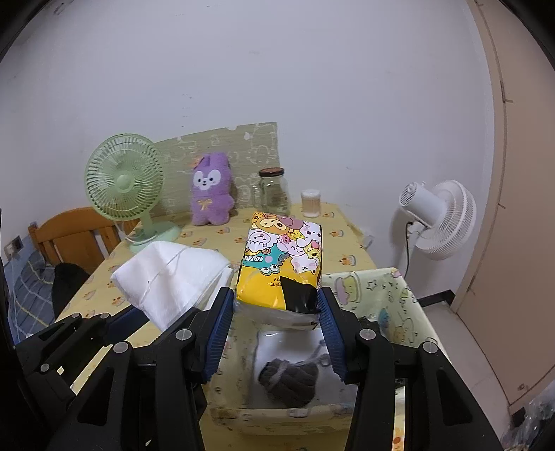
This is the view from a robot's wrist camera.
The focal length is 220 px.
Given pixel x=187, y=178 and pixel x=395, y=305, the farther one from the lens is pixel x=187, y=178.
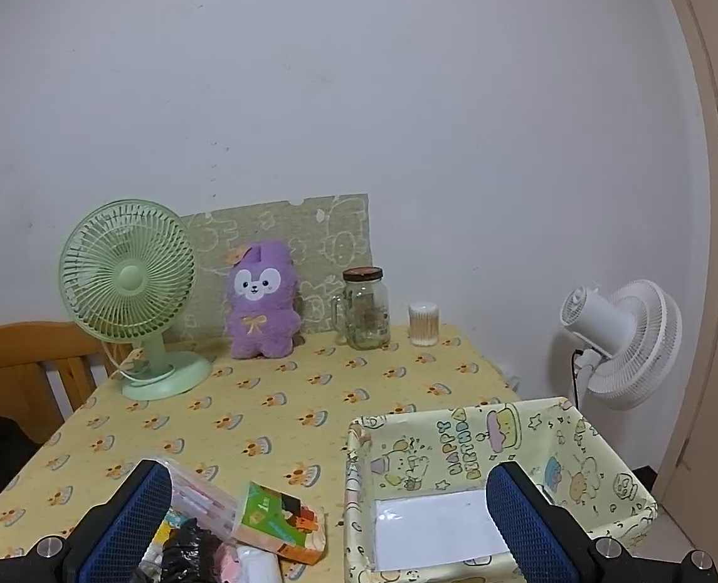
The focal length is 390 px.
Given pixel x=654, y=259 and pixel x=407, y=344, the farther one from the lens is pixel x=654, y=259.
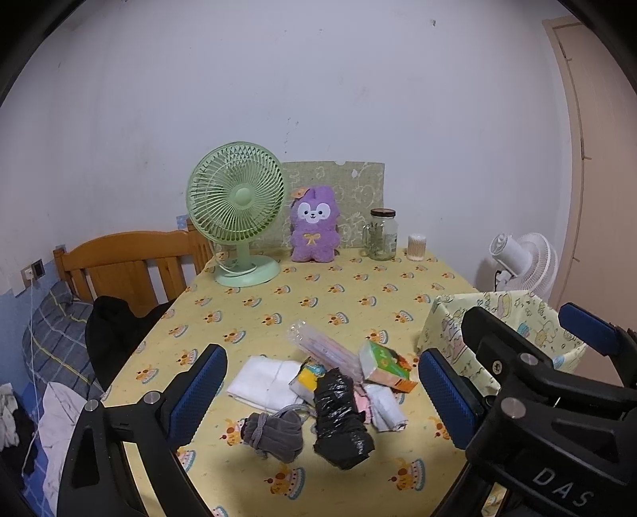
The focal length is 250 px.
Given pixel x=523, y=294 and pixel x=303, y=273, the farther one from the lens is pixel x=303, y=273.
